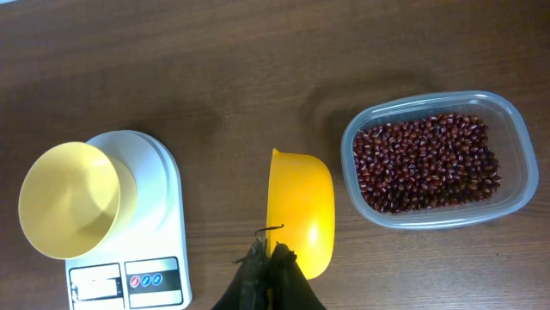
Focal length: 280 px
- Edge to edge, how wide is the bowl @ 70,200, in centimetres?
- Approx. 12.2 centimetres.
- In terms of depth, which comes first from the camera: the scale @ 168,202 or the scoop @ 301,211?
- The scoop.
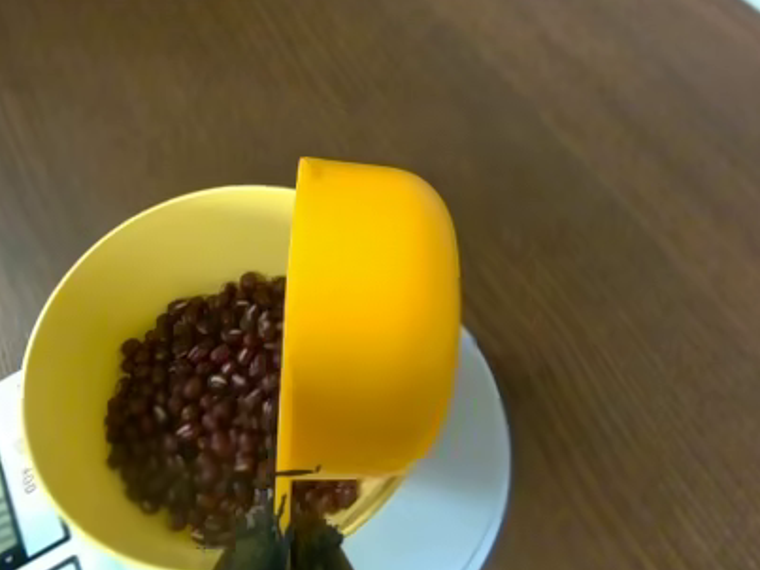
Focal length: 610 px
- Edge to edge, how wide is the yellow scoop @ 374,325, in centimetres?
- Approx. 3.4 centimetres.
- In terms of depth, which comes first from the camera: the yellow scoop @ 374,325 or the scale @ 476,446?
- The yellow scoop.
